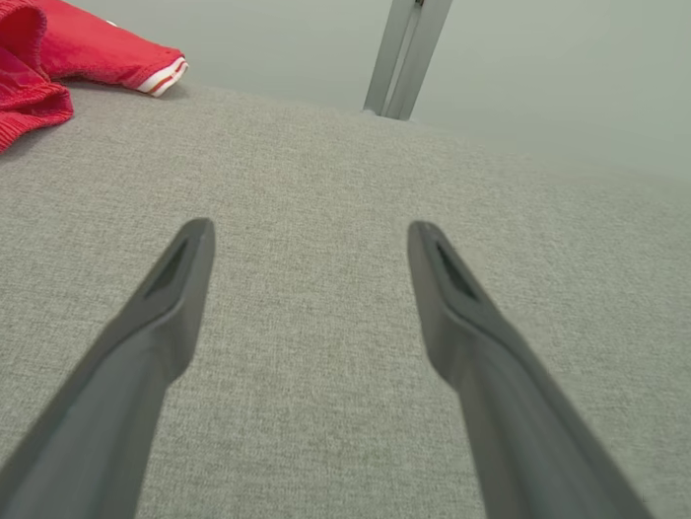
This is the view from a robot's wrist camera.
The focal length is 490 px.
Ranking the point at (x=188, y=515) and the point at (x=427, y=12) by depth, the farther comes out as the point at (x=427, y=12).
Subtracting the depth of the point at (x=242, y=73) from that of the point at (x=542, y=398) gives -64 centimeters.
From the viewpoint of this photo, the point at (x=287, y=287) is 25 centimeters away.
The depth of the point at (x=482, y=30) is 69 centimeters.
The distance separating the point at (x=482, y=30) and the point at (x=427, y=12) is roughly 9 centimeters.
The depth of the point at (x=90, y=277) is 22 centimeters.
